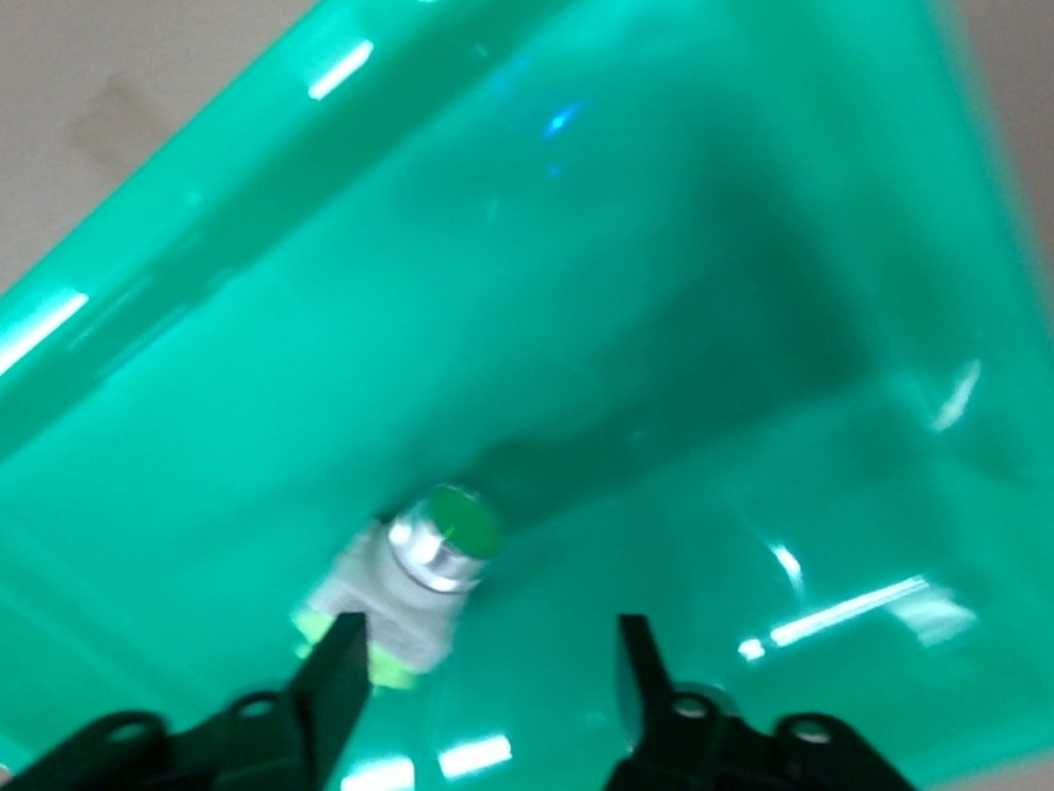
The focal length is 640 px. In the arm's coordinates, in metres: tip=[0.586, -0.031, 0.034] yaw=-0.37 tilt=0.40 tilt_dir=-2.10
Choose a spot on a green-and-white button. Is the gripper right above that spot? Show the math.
Green-and-white button: pixel (422, 569)
Going straight down, the gripper lands at: (507, 537)
Error right in the picture ≈ -0.022 m
Error up in the picture ≈ 0.005 m (measured parallel to the ground, though from here the point appears below the landing spot)
Picture right, in the arm's axes = (cos(yaw), sin(yaw)) = (cos(-0.37), sin(-0.37)) = (0.932, -0.362)
Picture up, in the arm's axes = (-sin(yaw), cos(yaw)) = (0.362, 0.932)
Move = error right × picture right + error up × picture up = -0.022 × (0.932, -0.362) + 0.005 × (0.362, 0.932) = (-0.019, 0.013) m
Goal = tip + move = (0.586, -0.031) + (-0.019, 0.013) = (0.567, -0.018) m
Distance to move = √((-0.019)² + 0.013²) = 0.023 m
Lined up (within 0.02 m)? 0.023 ≥ 0.02, so no
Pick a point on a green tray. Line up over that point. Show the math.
Green tray: pixel (694, 249)
Going straight down, the gripper lands at: (507, 537)
Error right in the picture ≈ 0.049 m
Error up in the picture ≈ 0.091 m
Picture right, in the arm's axes = (cos(yaw), sin(yaw)) = (cos(-0.37), sin(-0.37)) = (0.932, -0.362)
Picture up, in the arm's axes = (-sin(yaw), cos(yaw)) = (0.362, 0.932)
Move = error right × picture right + error up × picture up = 0.049 × (0.932, -0.362) + 0.091 × (0.362, 0.932) = (0.079, 0.067) m
Goal = tip + move = (0.586, -0.031) + (0.079, 0.067) = (0.665, 0.036) m
Distance to move = √(0.079² + 0.067²) = 0.104 m
Already lined up (within 0.02 m)? 0.104 ≥ 0.02, so no
